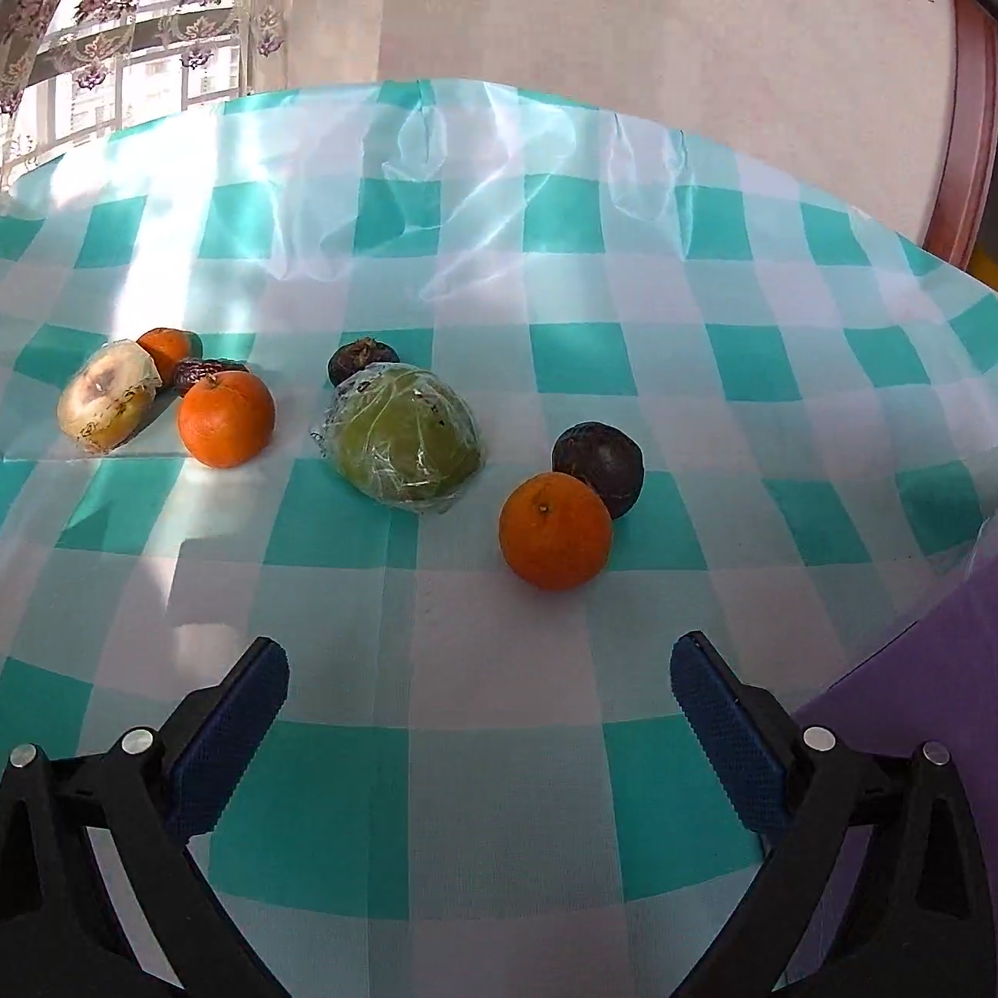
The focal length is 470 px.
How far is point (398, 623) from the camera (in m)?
0.146
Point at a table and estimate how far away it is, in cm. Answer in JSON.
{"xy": [502, 768], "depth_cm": 11.7}
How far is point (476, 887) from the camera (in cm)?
9.3
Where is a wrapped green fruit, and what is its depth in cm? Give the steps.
Location: (407, 444)
Endpoints: (359, 489), (445, 383)
Span in the image = √((445 - 359)² + (489 - 383)²) = 136 px
Actual span ≈ 5.2 cm
Distance from the camera = focal length · actual span / span in the image = 470 · 5.2 / 136 = 18.0 cm
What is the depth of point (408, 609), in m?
0.150
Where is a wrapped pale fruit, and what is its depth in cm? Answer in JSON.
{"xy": [107, 404], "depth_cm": 17.1}
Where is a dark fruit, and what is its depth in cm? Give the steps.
Location: (598, 458)
Endpoints: (563, 431), (640, 493)
Span in the image = √((640 - 563)² + (493 - 431)²) = 99 px
Actual span ≈ 3.8 cm
Distance from the camera = focal length · actual span / span in the image = 470 · 3.8 / 99 = 18.0 cm
